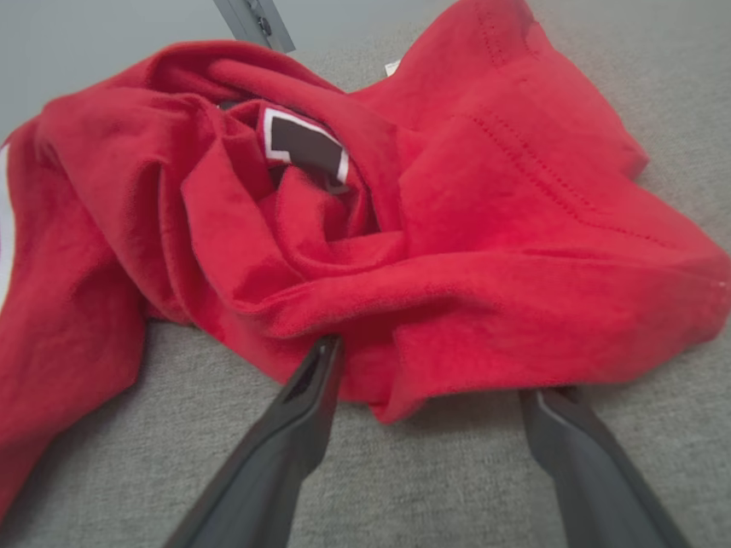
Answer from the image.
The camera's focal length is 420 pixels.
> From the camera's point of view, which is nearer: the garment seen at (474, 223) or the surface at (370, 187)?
Pretty sure it's the garment seen at (474, 223).
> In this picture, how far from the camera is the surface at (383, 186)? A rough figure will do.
Roughly 13 centimeters.
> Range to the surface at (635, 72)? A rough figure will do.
Looks like 16 centimeters.
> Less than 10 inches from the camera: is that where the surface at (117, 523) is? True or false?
True.
